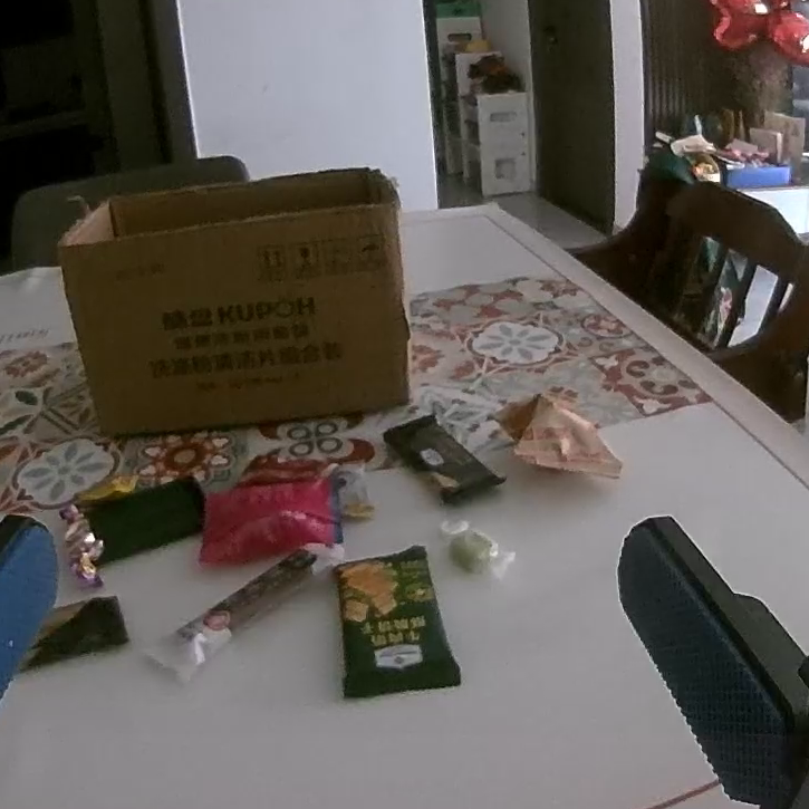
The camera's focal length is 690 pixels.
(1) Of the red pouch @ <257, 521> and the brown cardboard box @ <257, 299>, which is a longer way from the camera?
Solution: The brown cardboard box sits farther back.
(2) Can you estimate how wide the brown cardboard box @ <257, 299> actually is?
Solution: Looks like 226 millimetres.
